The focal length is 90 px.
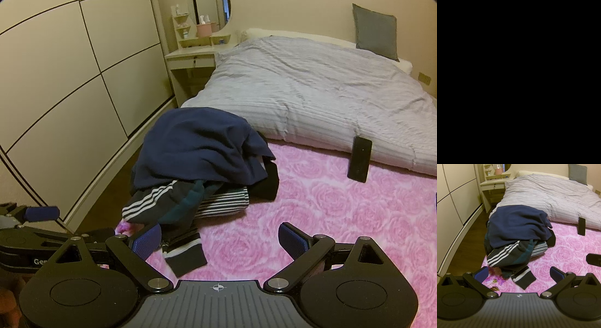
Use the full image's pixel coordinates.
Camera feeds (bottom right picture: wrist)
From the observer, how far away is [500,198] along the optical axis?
202.0cm

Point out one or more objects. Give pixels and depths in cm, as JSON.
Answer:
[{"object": "pink rose blanket", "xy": [578, 249], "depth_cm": 58.6}, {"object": "dressing table", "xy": [494, 185], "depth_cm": 152.9}, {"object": "black phone", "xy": [581, 226], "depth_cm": 67.4}, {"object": "grey striped duvet", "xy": [552, 197], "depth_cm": 85.3}, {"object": "navy garment", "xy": [518, 224], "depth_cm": 45.4}]

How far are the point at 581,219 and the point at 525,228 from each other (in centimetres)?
60.0

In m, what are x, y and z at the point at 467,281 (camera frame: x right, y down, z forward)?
(-0.049, 0.034, 0.075)

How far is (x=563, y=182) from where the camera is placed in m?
1.028

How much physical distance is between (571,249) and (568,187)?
3.317 feet

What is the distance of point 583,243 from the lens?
0.618 meters

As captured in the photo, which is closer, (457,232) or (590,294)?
(590,294)

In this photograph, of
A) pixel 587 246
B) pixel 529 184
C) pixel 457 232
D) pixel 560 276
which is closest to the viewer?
pixel 560 276

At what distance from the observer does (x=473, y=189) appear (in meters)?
1.600

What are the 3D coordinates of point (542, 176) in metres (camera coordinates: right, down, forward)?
(0.348, -1.049, 1.097)

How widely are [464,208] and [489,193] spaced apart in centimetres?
81.5

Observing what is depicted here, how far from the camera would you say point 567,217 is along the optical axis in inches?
27.97

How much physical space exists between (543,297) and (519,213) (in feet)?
1.523

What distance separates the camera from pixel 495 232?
46.7 centimetres

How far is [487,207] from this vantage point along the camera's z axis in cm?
208.9

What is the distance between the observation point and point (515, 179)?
1.300m

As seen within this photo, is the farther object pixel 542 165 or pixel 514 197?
pixel 542 165
